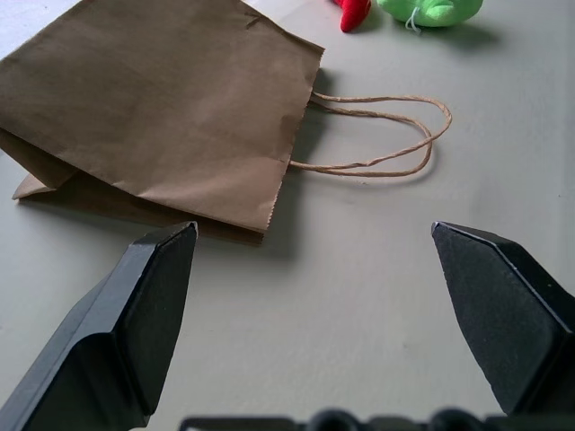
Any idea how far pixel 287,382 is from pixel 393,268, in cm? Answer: 7.6 cm
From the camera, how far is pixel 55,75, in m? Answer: 0.177 m
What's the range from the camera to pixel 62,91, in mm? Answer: 177 mm
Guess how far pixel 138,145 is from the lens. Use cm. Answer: 19.1 cm
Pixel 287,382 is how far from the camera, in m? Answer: 0.146 m
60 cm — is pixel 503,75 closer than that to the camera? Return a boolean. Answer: true
